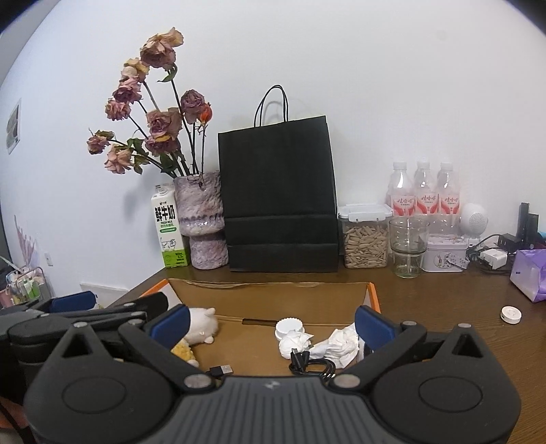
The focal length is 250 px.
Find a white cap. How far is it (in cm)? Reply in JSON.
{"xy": [287, 324], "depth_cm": 35.1}
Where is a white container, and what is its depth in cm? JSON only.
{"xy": [442, 248], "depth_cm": 45.3}
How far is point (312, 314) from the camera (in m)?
0.365
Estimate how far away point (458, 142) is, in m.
0.475
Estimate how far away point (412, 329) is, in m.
0.084
